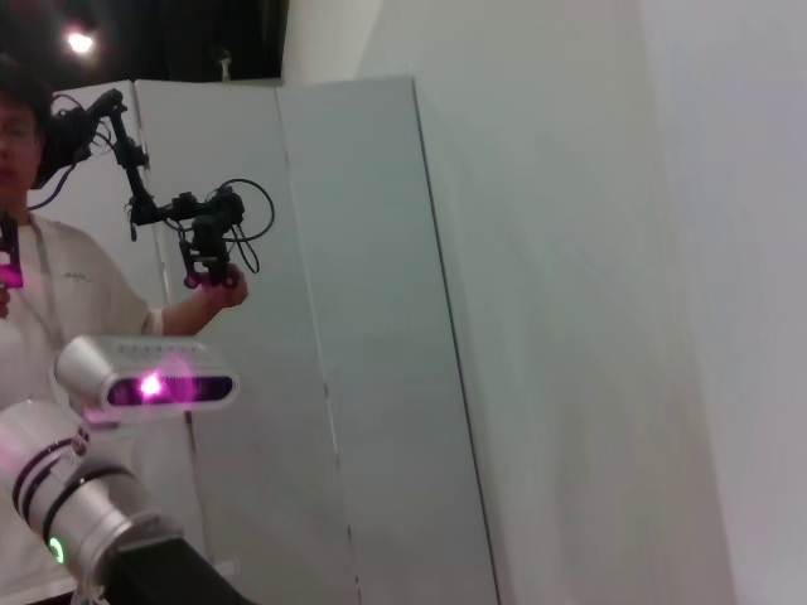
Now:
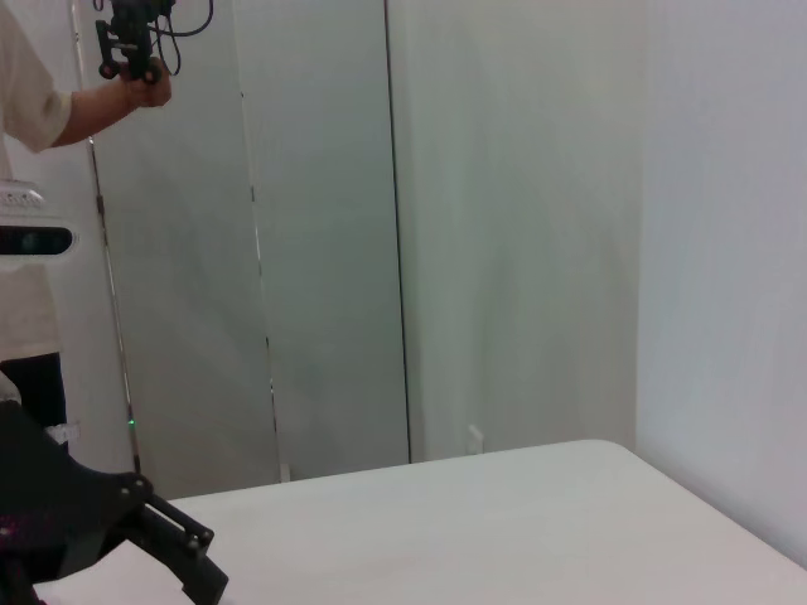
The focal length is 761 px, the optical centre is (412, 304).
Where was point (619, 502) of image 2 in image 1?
out of view
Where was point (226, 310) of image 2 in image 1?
[307, 502]
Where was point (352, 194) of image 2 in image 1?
[419, 376]
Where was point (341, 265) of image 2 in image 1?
[414, 445]
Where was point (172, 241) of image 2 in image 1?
[253, 439]
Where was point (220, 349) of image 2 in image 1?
[303, 543]
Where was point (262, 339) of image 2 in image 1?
[344, 529]
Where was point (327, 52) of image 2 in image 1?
[384, 250]
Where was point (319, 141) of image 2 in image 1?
[384, 330]
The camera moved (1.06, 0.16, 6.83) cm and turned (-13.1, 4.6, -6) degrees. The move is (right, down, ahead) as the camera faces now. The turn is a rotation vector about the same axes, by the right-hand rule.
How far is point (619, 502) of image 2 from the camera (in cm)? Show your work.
In image 1: out of view, so can't triangulate
Depth by eye ≈ 67.4 cm
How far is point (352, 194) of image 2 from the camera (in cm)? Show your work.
In image 1: (419, 376)
Lens distortion: small
With the camera's turn undone = (419, 376) rotated by (13.1, -4.6, 6) degrees = (359, 198)
Disparity in x = 359 - 352 = 7 px, too small to triangulate
Depth by eye ≈ 192.2 cm
